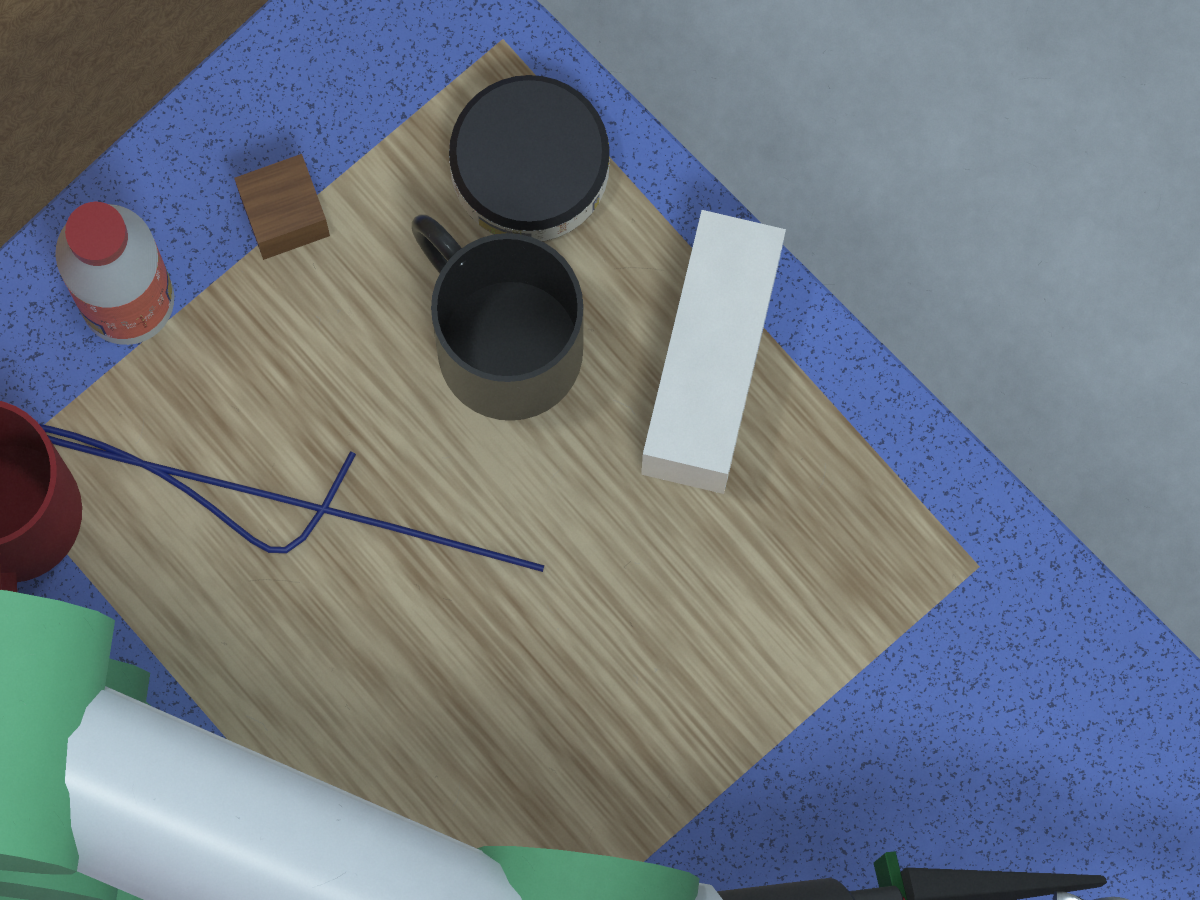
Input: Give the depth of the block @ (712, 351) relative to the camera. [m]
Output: 2.24 m
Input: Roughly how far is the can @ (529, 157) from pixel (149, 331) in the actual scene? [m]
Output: 0.22 m
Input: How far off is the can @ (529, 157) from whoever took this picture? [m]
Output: 2.28 m
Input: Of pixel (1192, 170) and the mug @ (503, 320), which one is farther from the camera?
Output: Pixel (1192, 170)
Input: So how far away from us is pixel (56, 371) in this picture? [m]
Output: 2.29 m
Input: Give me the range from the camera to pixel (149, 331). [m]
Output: 2.28 m
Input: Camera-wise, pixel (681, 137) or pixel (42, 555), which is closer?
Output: Pixel (42, 555)
